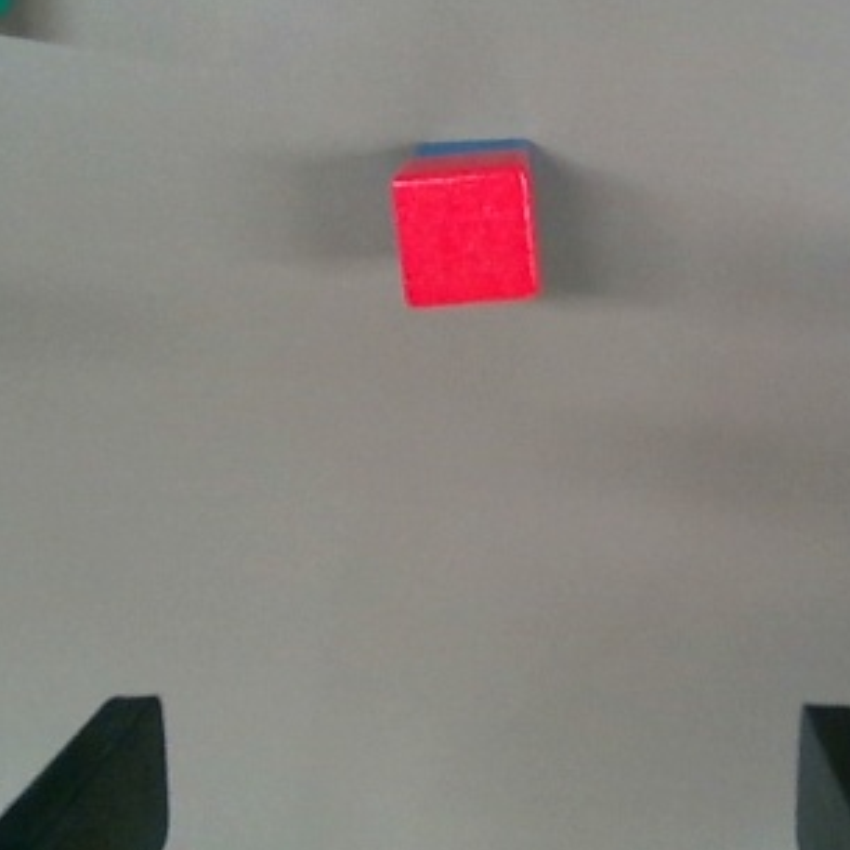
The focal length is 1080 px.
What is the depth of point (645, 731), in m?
0.574
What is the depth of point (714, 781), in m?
0.586
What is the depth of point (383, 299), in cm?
49.6
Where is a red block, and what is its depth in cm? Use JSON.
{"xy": [469, 235], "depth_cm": 39.6}
